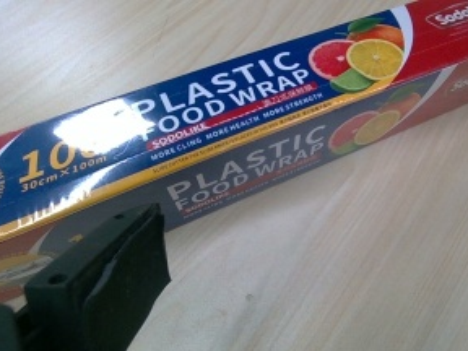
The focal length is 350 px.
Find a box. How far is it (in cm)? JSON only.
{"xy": [251, 122], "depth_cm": 16.1}
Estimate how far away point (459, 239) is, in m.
0.20
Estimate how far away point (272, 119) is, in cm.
16.3
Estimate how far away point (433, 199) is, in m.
0.21
